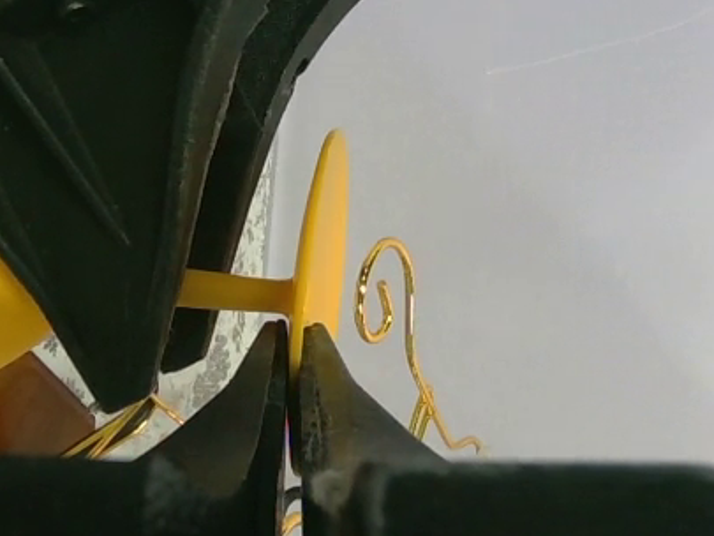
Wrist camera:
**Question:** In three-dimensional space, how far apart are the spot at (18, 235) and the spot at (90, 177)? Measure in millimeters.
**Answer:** I get 20 mm.

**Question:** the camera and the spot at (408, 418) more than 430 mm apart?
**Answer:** Yes

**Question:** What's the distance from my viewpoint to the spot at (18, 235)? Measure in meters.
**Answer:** Somewhere near 0.130 m.

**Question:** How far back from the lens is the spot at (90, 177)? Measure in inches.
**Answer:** About 5.0 in from the camera.

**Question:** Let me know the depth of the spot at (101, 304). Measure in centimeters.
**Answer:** 13.4 cm or so.

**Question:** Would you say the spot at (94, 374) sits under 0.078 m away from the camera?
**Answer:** No

